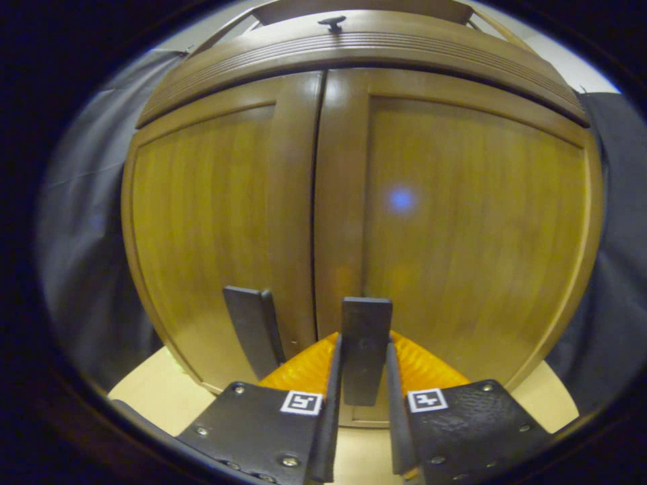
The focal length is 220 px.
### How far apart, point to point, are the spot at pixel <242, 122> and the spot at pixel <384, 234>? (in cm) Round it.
Around 14 centimeters

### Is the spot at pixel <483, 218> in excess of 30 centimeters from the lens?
No

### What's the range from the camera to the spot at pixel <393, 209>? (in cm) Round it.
Around 13 centimeters

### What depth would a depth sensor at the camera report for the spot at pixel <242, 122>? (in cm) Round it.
Around 14 centimeters

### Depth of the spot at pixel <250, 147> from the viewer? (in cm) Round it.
Around 14 centimeters

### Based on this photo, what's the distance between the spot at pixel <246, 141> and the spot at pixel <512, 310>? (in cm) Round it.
Around 27 centimeters

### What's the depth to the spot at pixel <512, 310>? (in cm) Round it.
Around 13 centimeters

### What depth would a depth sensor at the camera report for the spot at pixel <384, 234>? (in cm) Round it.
Around 13 centimeters

